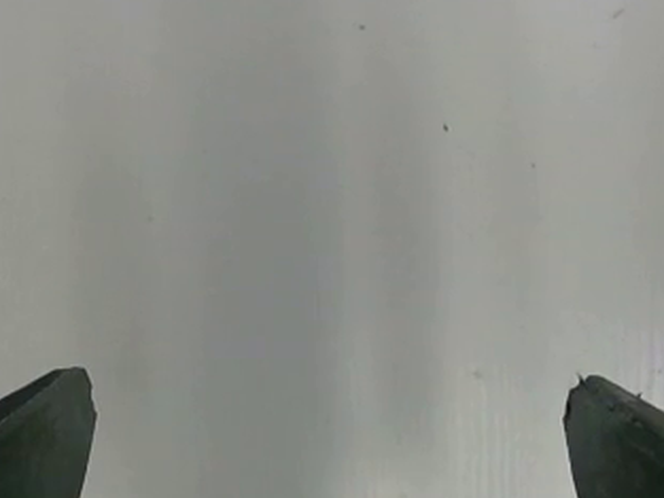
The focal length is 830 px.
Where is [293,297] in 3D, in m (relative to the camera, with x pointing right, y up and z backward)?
(-0.017, -0.022, -0.366)

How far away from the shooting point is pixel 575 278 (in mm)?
370

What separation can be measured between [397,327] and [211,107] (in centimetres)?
13.0

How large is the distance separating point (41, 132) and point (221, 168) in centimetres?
8.3

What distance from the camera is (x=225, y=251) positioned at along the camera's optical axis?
36.8cm

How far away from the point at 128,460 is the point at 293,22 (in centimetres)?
21.0

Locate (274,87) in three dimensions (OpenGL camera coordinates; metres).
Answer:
(-0.026, 0.073, -0.379)

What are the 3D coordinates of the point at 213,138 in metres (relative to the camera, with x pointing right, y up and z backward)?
(-0.054, 0.049, -0.375)

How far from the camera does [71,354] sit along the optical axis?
36.0cm

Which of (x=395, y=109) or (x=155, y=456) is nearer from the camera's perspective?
(x=155, y=456)

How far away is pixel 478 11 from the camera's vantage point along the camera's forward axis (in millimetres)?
386

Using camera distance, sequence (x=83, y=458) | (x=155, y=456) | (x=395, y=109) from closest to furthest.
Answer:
1. (x=83, y=458)
2. (x=155, y=456)
3. (x=395, y=109)

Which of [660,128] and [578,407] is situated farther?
[660,128]

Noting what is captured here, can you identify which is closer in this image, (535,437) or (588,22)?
(535,437)

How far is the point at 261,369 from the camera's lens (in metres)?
0.36

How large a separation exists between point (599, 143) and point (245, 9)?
6.78 inches

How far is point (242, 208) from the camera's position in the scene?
1.217ft

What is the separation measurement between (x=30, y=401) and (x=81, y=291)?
0.824 feet

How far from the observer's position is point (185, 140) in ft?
1.23

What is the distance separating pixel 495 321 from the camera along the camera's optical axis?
0.37m

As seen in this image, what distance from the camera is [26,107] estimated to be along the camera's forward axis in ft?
1.23

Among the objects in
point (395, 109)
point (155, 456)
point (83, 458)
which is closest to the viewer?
point (83, 458)

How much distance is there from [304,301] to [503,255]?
91 mm
